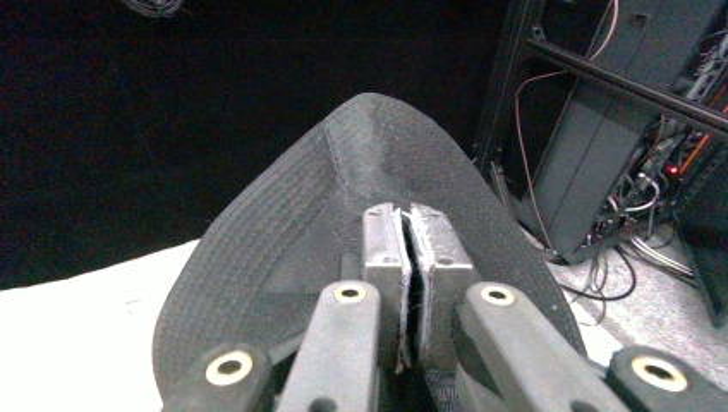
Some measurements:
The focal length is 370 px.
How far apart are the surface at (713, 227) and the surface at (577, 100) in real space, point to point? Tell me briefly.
Best guess: 744 mm.

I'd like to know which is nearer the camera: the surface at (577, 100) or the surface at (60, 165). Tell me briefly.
Going with the surface at (60, 165).

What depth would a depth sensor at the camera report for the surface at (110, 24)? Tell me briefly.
I'd estimate 791 mm.

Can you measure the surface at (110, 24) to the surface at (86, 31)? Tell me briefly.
Estimated: 48 mm.

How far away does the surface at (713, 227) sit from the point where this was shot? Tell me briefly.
It's roughly 1355 mm from the lens.

